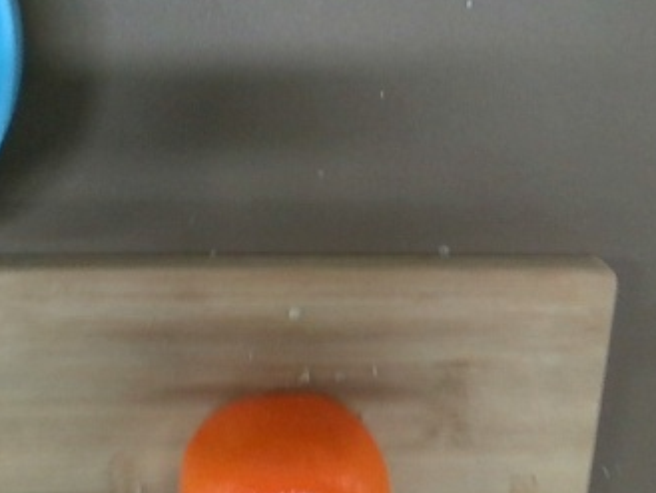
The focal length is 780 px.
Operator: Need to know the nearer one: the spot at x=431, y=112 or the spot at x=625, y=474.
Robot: The spot at x=431, y=112.
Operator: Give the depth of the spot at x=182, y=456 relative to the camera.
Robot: Around 28.8 cm.
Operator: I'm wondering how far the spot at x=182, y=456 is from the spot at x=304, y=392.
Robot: Around 5.3 cm.
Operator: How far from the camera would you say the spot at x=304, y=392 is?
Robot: Around 28.1 cm.
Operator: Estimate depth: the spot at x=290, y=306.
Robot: Around 27.4 cm.
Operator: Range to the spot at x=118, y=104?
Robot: Around 25.8 cm.
